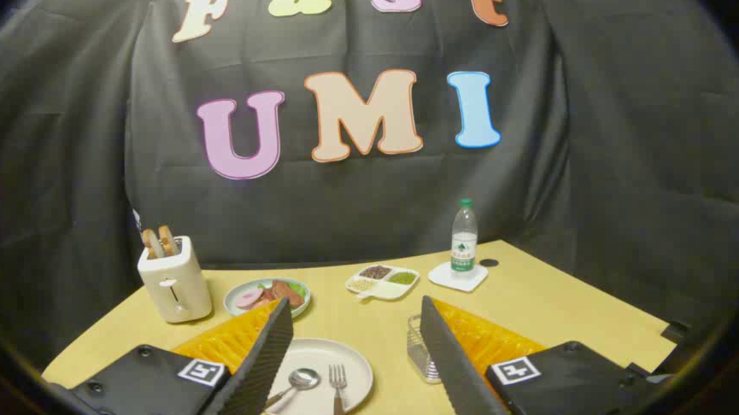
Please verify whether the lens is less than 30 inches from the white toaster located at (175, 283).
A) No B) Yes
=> B
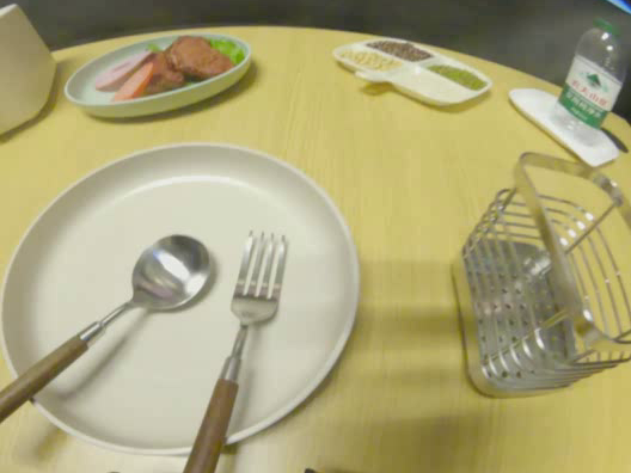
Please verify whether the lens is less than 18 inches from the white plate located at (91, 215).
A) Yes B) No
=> A
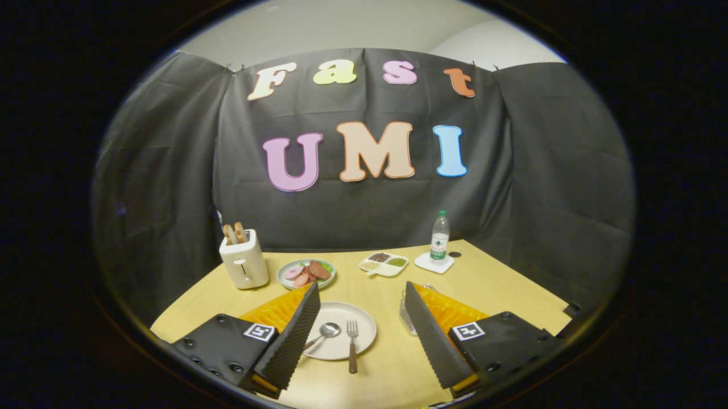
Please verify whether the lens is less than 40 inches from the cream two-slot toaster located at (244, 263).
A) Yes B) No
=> A
